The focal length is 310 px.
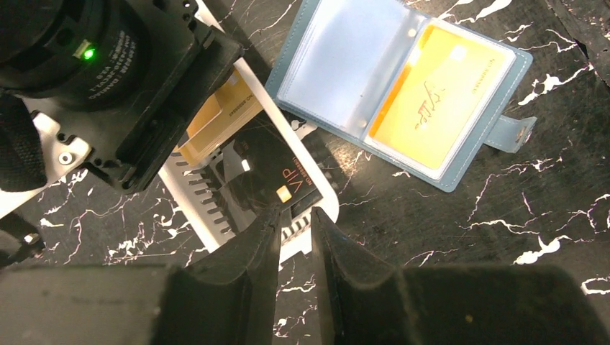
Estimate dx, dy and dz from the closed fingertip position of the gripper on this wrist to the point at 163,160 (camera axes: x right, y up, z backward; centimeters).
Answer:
(-7.0, 2.6, -1.6)

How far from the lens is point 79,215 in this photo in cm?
33.0

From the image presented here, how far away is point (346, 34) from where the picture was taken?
21.7 cm

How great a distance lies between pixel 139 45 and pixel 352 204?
176 mm

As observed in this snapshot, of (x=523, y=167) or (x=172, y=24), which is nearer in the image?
(x=172, y=24)

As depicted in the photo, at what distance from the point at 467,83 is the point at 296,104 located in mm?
117

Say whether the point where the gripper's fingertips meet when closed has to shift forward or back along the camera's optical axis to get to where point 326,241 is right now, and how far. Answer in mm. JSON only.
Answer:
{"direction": "back", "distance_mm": 52}

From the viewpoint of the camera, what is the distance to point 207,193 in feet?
0.85

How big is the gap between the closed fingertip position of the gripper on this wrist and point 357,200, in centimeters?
10.5

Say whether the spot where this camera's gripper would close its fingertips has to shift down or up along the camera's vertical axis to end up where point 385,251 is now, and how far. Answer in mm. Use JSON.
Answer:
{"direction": "down", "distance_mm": 41}

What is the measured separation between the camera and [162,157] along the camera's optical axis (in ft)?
0.54

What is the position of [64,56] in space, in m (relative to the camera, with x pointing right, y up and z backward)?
(-0.077, 0.039, -0.100)

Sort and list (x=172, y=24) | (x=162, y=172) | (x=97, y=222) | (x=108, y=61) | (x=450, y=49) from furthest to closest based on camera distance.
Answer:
(x=97, y=222) → (x=162, y=172) → (x=450, y=49) → (x=172, y=24) → (x=108, y=61)

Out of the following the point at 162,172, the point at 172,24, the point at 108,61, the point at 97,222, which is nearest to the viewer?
the point at 108,61

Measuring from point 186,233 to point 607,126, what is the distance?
327 millimetres

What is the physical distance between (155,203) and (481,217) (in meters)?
0.28

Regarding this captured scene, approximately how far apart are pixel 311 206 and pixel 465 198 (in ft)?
0.36

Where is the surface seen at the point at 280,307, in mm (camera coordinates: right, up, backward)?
(-16, -115, -268)

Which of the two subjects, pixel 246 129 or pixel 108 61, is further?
pixel 246 129

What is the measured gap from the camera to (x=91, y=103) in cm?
13.1

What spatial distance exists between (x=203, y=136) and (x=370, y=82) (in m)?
0.14

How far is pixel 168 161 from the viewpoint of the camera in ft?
0.81

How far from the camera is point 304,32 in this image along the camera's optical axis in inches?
8.62

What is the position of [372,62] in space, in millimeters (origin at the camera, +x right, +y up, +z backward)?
(52, 81, -221)

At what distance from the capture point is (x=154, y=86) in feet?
0.47

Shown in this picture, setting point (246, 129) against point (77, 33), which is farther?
point (246, 129)

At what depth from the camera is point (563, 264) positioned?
20.6 cm
